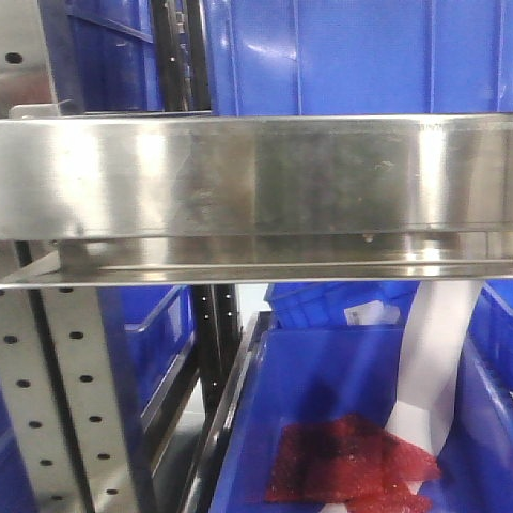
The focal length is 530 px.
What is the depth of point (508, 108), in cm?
54.4
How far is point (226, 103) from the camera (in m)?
0.56
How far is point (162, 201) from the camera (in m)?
0.31
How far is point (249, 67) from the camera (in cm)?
54.8
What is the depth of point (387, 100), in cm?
54.6
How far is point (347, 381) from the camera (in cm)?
93.9
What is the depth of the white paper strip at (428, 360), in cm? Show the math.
Physical span ≈ 10.4 cm
Edges: (398, 353), (457, 368)
Apparent span = √((457 − 398)² + (368 − 353)²) = 61 px
Depth = focal length × physical span / apparent span = 530 × 10.4 / 61 = 90.4 cm
